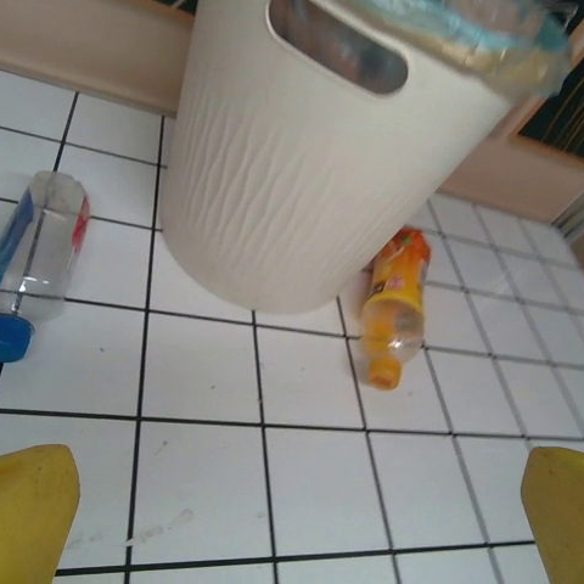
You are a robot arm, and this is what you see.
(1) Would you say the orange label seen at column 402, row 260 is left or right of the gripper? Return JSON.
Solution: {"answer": "right"}
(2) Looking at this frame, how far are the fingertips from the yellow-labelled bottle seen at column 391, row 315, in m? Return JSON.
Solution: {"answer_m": 0.394}
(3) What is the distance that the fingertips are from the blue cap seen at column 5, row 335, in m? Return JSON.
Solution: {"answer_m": 0.297}
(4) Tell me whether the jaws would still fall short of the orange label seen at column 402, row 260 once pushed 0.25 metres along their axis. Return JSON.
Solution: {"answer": true}
